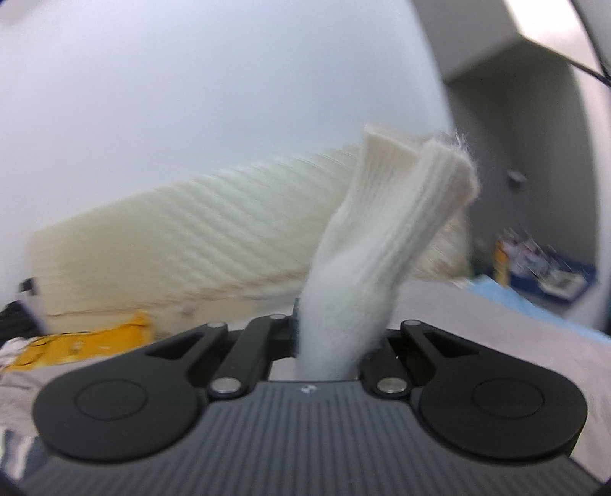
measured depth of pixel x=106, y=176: 88.6 cm.
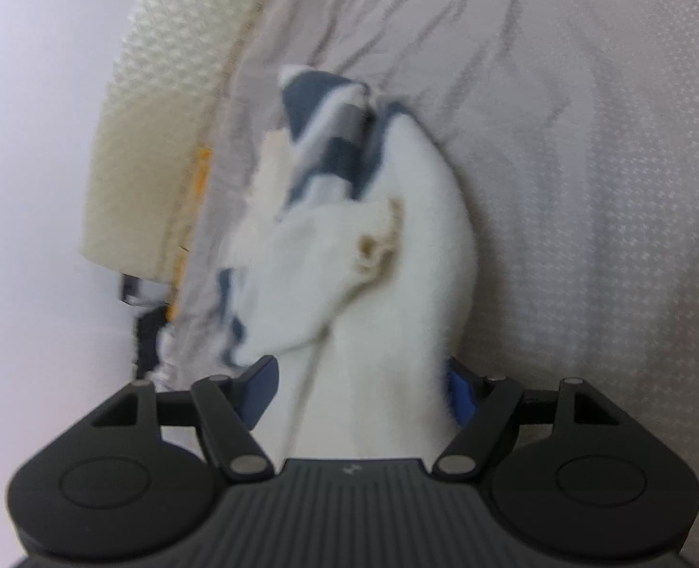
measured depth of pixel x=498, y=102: 20.8 cm.
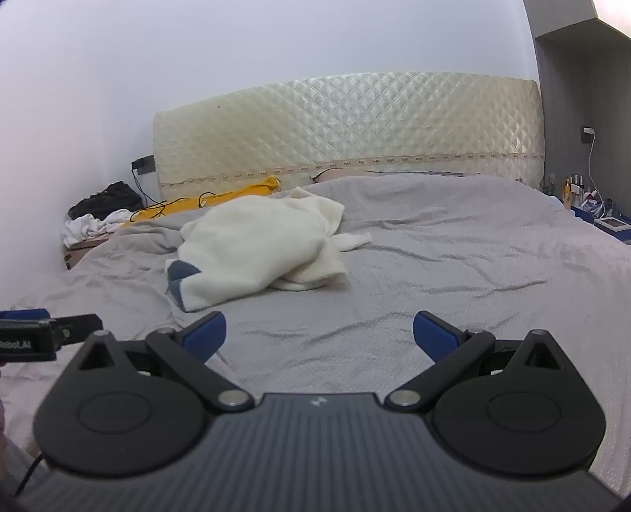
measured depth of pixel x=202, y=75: 112.7 cm.
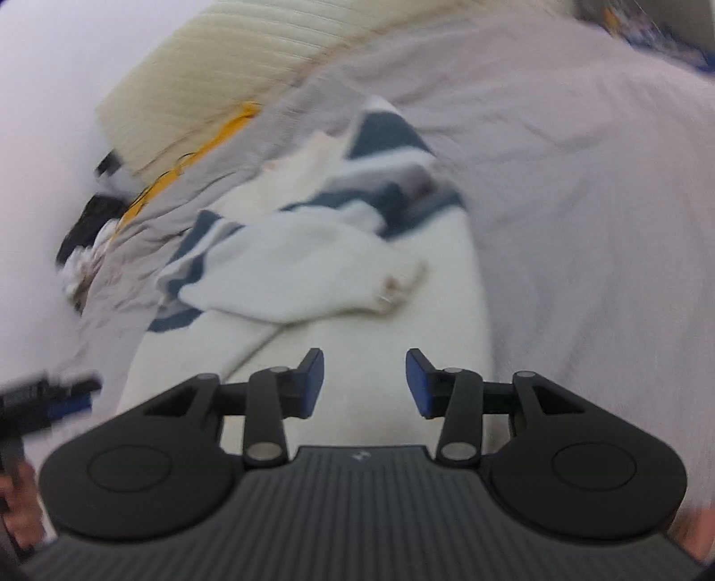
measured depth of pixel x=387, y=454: 5.6 cm.
